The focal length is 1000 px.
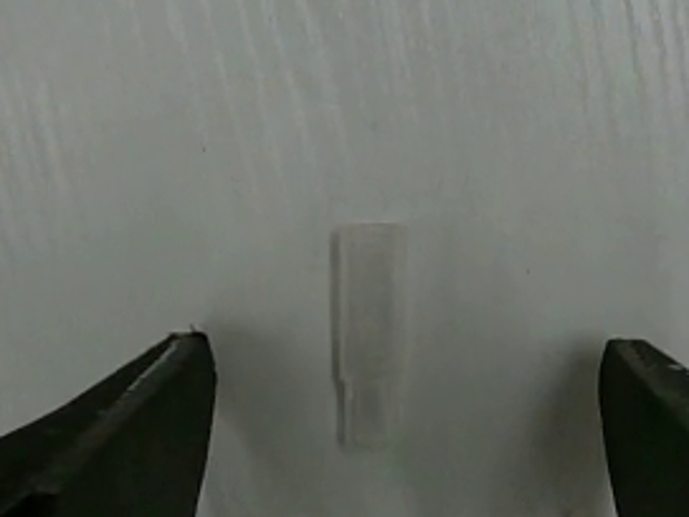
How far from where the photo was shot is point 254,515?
157 mm

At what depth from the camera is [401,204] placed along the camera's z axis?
0.487 feet

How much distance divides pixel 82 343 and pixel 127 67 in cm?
4.2

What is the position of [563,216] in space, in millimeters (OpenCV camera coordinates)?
(33, -6, 148)

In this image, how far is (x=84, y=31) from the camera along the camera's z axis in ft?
0.48

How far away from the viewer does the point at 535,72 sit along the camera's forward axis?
145mm

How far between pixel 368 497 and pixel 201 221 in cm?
5.0

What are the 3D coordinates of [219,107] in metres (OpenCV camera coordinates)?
(-0.018, -0.022, 0.147)

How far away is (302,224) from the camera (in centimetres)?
14.9

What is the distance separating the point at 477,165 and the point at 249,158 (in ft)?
0.11

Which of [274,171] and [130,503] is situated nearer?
[130,503]

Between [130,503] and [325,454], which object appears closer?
[130,503]

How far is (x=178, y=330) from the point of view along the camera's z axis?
0.500ft

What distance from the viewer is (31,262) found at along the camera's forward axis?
15.1 cm

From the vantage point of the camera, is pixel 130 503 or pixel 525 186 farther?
pixel 525 186

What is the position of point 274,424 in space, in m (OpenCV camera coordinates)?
(-0.010, 0.025, 0.155)

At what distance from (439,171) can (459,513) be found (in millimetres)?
54

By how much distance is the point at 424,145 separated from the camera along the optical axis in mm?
147

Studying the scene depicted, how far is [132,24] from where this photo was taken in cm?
14.5

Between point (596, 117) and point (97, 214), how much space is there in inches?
2.96

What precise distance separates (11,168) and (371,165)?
53 millimetres
